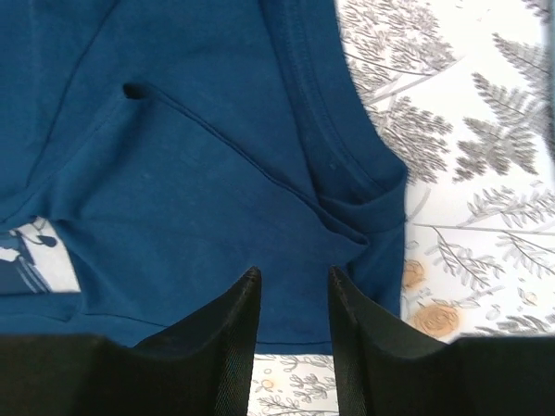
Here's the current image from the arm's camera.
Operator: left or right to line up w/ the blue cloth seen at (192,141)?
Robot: left
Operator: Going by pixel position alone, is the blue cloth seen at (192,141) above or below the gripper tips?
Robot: above
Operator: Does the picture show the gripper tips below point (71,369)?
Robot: no
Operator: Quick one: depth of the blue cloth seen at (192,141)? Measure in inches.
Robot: approximately 8.0 inches
